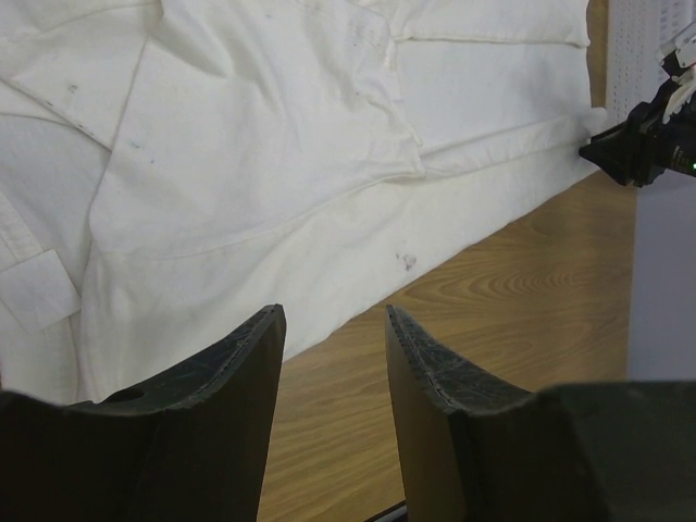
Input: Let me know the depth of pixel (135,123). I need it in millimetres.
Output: 212 mm.
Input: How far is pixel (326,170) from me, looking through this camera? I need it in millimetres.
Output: Its depth is about 283 mm.
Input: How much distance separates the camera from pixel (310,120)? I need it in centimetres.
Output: About 27.4 cm from the camera.
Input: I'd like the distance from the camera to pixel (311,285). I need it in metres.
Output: 0.281 m, roughly.
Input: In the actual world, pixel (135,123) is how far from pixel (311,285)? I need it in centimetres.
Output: Roughly 13.7 cm.
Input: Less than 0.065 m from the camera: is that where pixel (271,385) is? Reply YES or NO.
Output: NO
